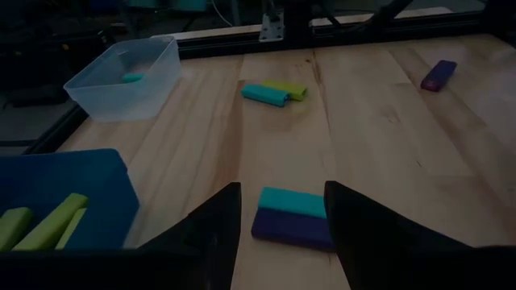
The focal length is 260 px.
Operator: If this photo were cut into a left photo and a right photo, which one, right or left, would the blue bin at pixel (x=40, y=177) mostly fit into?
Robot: left
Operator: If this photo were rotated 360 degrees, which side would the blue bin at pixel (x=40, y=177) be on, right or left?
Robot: left
